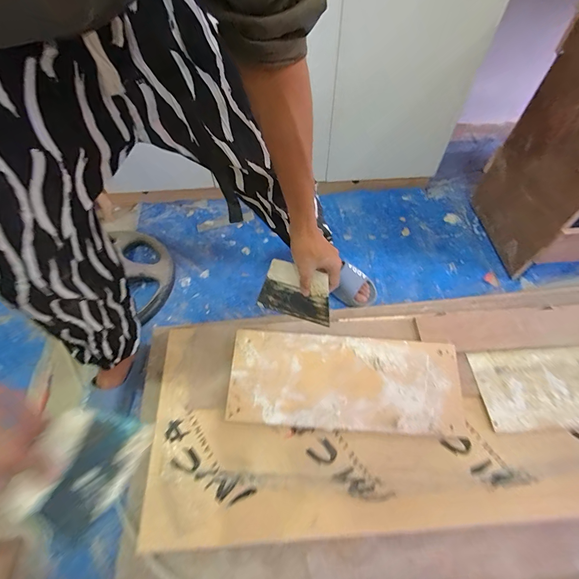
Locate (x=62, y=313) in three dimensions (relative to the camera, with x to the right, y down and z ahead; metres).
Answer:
(-0.407, 0.043, 0.578)

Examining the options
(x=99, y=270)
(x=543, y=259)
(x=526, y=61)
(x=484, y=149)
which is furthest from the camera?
(x=484, y=149)

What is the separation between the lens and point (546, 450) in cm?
70.9

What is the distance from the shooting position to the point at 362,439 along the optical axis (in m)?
0.728

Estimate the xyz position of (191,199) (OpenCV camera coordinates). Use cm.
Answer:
(-39.2, -36.2, 128.9)

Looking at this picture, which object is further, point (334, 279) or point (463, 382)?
point (463, 382)

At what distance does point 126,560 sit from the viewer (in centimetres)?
64.1

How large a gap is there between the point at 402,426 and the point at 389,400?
6.1 centimetres

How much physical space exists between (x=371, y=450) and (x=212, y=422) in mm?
365

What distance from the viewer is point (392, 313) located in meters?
0.918

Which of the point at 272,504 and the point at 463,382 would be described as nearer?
the point at 272,504

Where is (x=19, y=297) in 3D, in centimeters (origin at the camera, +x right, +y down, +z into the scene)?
(-39.4, 1.2, 47.0)

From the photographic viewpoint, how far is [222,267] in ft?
3.550

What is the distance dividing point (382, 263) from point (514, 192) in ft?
1.536

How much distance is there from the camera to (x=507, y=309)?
0.919 metres

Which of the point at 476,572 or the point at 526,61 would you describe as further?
the point at 526,61

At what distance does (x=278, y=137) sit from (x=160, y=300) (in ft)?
2.487

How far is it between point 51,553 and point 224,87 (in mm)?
968

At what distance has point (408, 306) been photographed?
973 millimetres

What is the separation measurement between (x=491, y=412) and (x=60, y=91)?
995mm

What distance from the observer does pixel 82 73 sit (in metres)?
0.420

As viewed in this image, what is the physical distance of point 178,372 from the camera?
794 millimetres

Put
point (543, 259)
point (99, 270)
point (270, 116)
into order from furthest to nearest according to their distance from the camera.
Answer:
point (543, 259), point (99, 270), point (270, 116)
